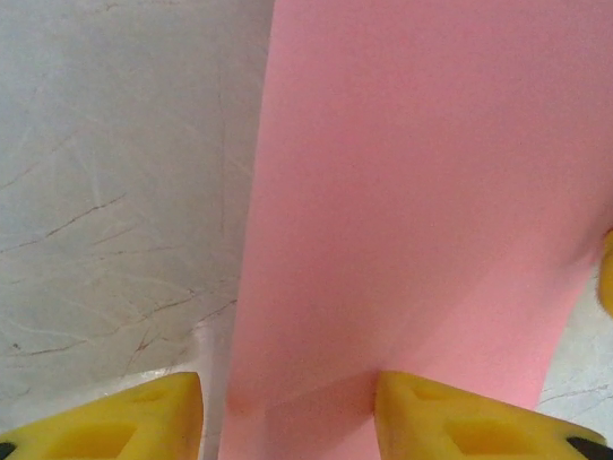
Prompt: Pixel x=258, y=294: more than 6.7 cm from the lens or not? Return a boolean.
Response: true

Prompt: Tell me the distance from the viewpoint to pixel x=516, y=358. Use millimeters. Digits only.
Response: 131

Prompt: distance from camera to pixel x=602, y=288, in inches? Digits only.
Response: 4.3

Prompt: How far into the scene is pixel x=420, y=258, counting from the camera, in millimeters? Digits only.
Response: 108

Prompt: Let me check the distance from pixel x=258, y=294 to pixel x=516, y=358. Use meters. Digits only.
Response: 0.081

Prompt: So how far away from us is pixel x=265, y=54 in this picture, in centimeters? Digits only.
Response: 8.6

